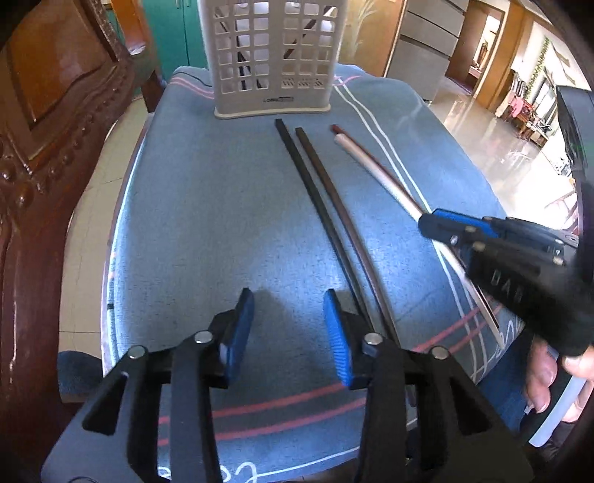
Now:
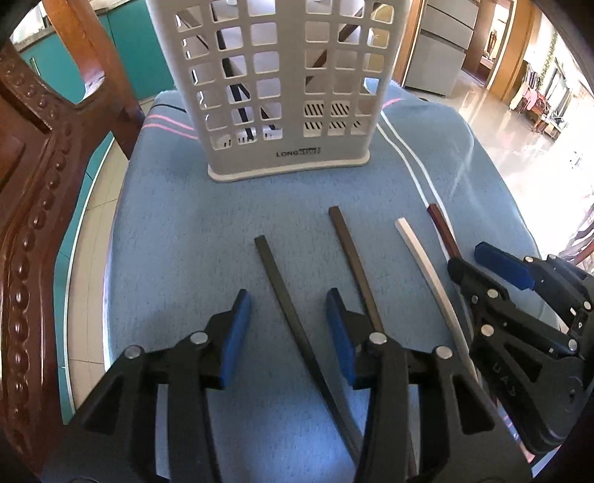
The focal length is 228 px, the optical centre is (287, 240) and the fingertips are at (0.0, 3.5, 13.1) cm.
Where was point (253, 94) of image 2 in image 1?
[251, 58]
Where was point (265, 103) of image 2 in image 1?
[258, 65]
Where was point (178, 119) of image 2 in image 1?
[193, 82]
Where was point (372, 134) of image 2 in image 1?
[330, 90]
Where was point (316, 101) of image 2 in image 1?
[290, 64]
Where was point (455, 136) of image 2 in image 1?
[403, 100]
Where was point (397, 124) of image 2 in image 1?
[357, 93]
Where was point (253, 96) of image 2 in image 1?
[251, 59]
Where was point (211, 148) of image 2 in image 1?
[220, 93]
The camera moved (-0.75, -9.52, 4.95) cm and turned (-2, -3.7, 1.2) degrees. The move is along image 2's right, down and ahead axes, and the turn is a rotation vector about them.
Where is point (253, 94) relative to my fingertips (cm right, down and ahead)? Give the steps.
In image 1: (251, 58)
Lens distortion: too large to triangulate
Depth by eye ≈ 11.2 cm
Right of the camera ≈ -2.0 cm
Down from the camera ≈ -8.5 cm
From the fingertips = (right, down, depth) - fingertips = (-2.0, -8.5, 11.2) - (0.0, 3.5, 13.1) = (-2.0, -12.0, -1.9) cm
If I closed now, would that point be between the fingertips? no
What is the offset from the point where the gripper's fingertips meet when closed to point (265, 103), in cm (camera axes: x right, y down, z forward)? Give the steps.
In image 1: (258, 65)
Lens distortion: too large to triangulate
Depth by eye ≈ 11.9 cm
Right of the camera ≈ -1.3 cm
Down from the camera ≈ -8.2 cm
From the fingertips = (right, down, depth) - fingertips = (-1.3, -8.2, 11.9) - (0.0, 3.5, 13.1) = (-1.3, -11.7, -1.2) cm
If I closed now, would that point be between the fingertips? no
